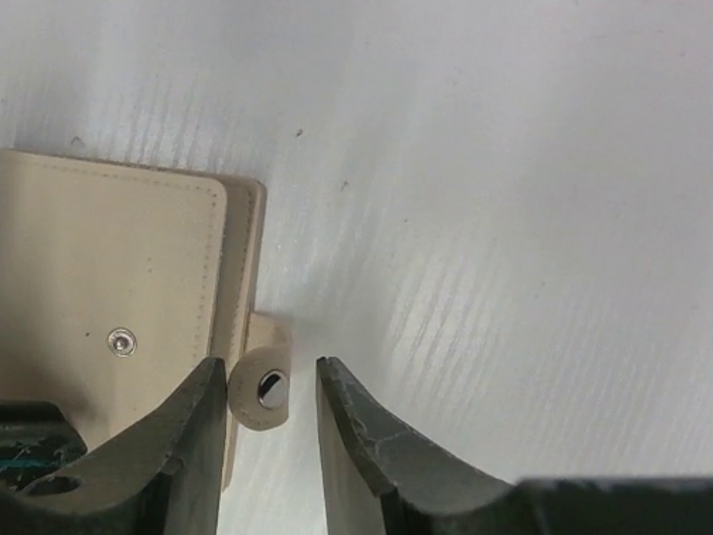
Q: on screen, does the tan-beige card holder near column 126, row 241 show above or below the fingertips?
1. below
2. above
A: 2
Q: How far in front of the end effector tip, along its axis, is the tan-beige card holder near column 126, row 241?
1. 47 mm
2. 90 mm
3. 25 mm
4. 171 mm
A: 1
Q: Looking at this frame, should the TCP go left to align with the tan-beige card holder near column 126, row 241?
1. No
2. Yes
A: 2
